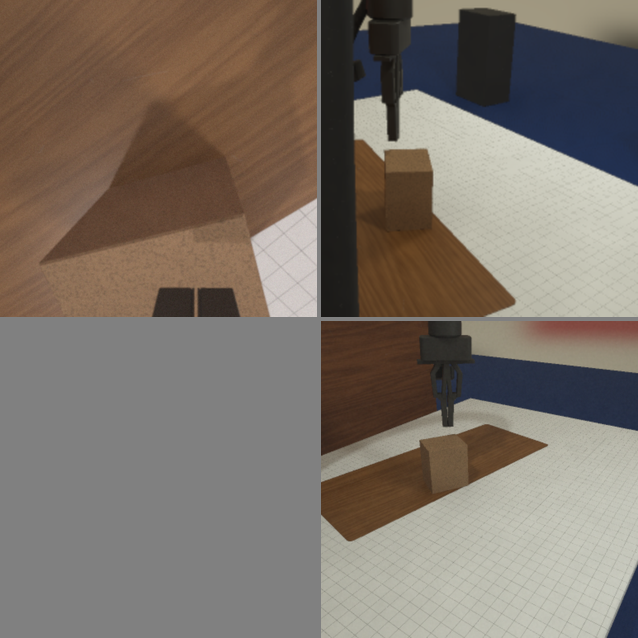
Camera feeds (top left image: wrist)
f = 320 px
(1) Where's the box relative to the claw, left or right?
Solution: Left
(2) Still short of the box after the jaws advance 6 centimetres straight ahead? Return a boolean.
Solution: False
